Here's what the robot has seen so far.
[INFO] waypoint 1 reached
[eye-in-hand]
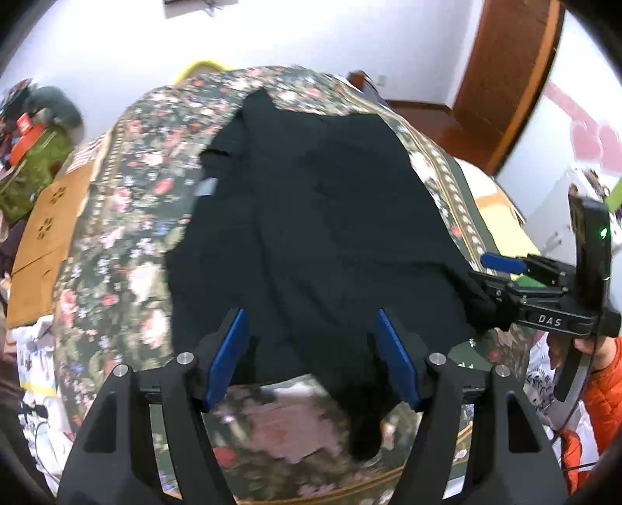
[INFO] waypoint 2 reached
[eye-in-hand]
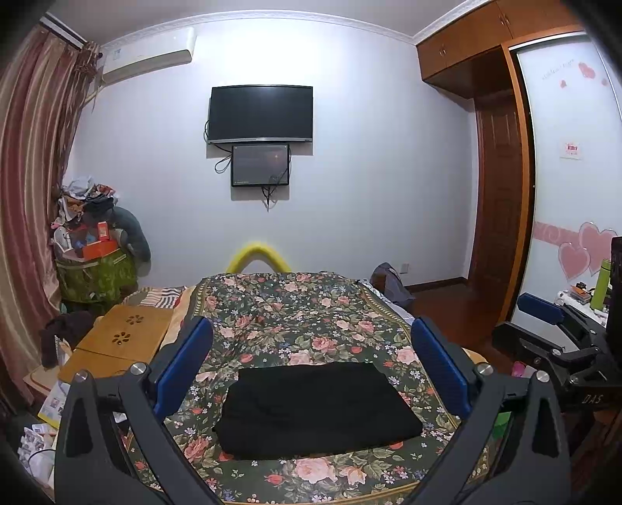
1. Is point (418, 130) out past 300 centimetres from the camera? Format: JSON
{"answer": false}
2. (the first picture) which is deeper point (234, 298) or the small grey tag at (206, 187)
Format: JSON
{"answer": "small grey tag at (206, 187)"}
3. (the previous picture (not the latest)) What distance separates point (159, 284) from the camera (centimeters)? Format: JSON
{"answer_cm": 20}
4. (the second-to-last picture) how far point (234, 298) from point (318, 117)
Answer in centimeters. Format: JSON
{"answer_cm": 31}
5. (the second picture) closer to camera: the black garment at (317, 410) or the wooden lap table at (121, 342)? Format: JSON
{"answer": "black garment"}
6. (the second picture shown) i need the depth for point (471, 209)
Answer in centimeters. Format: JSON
{"answer_cm": 211}
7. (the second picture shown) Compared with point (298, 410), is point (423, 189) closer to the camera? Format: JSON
{"answer": false}
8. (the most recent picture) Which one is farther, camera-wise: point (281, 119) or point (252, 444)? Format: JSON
{"answer": "point (281, 119)"}
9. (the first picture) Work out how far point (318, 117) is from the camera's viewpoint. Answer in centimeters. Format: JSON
{"answer_cm": 34}
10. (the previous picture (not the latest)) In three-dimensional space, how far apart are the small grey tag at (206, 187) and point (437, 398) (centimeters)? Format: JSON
{"answer_cm": 28}
